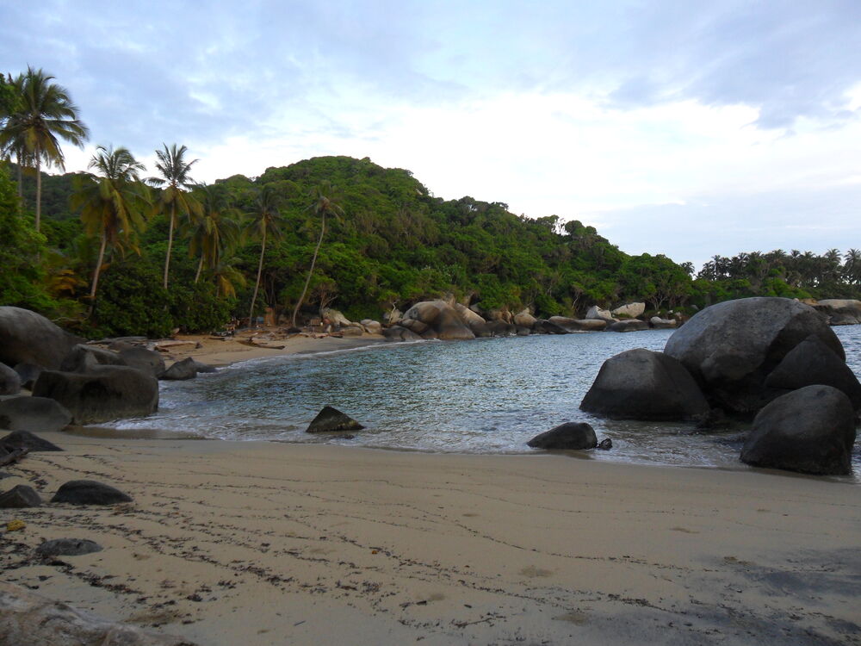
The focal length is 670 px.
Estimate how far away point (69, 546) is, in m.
4.455
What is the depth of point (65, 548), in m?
4.455
